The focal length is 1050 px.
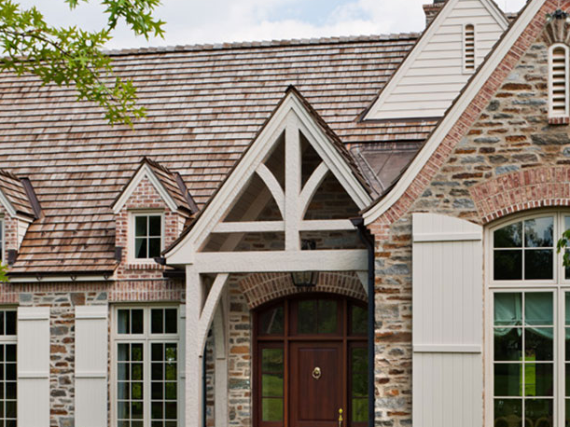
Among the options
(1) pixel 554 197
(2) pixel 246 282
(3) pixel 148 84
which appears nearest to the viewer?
(1) pixel 554 197

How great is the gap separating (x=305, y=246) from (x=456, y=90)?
383 centimetres

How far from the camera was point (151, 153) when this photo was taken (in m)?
17.1

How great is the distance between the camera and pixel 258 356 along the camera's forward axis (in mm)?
15004

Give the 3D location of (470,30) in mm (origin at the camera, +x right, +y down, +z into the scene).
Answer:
(2948, -2909, 16721)

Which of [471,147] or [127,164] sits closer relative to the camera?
[471,147]

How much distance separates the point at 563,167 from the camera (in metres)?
11.9

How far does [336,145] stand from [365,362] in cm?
340

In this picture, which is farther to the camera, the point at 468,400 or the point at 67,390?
the point at 67,390

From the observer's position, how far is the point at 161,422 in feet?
50.0

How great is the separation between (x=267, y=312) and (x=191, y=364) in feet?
6.42

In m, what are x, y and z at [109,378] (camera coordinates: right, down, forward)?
(-2.58, 2.42, 15.36)

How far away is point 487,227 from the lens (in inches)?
480

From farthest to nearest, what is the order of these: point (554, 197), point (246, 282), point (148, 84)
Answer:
point (148, 84) → point (246, 282) → point (554, 197)

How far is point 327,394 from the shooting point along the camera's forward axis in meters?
14.8

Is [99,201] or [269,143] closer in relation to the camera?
[269,143]

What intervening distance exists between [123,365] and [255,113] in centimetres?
470

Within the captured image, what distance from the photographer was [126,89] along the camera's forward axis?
722cm

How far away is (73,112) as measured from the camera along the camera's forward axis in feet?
60.1

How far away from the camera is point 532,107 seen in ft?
39.4

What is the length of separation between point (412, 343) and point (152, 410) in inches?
192

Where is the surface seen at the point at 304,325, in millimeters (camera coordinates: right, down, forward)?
(281, 1610, 14968)

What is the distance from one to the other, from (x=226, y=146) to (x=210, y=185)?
2.86ft
